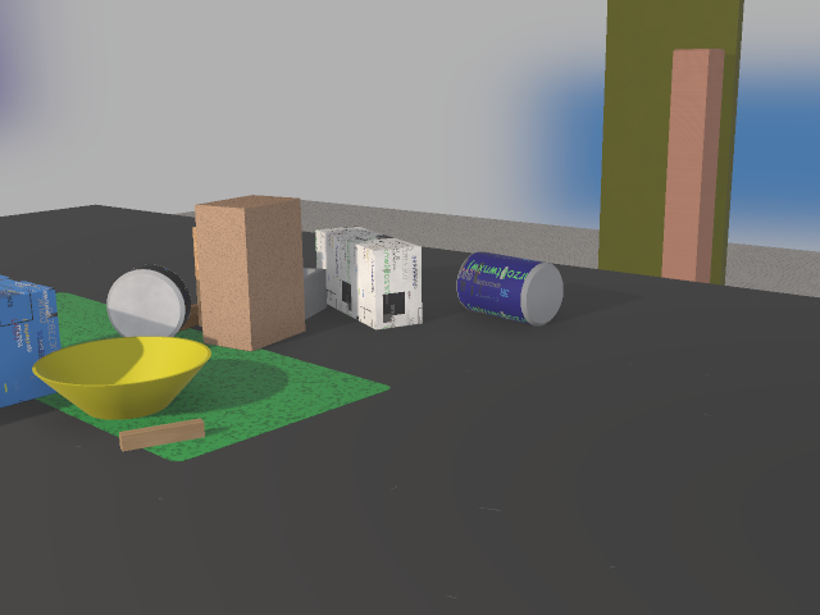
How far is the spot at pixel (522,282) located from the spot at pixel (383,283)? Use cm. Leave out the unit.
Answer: 15.6
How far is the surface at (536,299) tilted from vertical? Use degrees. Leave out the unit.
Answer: 0
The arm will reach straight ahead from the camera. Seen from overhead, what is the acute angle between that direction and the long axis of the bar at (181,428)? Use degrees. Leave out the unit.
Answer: 64
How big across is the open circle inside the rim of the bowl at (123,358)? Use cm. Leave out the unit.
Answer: 14.5
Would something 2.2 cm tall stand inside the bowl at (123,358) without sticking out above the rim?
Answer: yes
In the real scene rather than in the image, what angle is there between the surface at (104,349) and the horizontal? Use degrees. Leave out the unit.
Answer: 48
